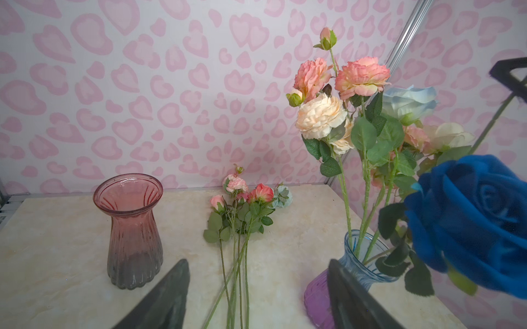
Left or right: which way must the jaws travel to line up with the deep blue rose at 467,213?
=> Right.
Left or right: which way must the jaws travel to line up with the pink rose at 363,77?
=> Right.
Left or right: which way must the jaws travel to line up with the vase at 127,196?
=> Left.
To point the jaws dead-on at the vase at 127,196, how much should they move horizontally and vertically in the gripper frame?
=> Left by 9.2 inches and down by 4.5 inches.
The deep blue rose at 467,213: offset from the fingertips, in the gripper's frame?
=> Right by 4.0 inches, up by 1.1 inches and forward by 0.2 inches.
